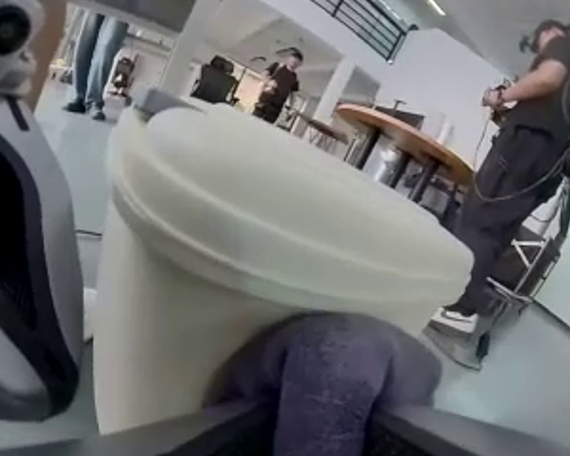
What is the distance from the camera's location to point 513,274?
6.479ft

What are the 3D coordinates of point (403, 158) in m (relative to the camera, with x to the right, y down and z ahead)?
(0.812, -0.492, 1.860)

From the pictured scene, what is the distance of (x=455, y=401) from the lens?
665 millimetres

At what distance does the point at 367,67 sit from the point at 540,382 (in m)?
5.684

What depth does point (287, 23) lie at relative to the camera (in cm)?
452.0

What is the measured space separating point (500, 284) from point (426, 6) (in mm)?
6482

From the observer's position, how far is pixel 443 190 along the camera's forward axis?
2017mm

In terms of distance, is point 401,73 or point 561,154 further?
point 401,73

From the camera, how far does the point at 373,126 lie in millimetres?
1563

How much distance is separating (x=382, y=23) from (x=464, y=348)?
613.6 centimetres

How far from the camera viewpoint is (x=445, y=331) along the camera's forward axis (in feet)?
3.693

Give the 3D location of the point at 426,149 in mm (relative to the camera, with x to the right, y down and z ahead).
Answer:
(739, -430, 1387)

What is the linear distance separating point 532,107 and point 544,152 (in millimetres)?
206

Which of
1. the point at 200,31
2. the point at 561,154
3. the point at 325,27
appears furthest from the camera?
the point at 325,27

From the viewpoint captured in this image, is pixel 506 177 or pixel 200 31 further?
pixel 506 177

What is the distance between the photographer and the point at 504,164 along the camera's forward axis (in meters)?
0.973

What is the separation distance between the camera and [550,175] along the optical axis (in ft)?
2.897
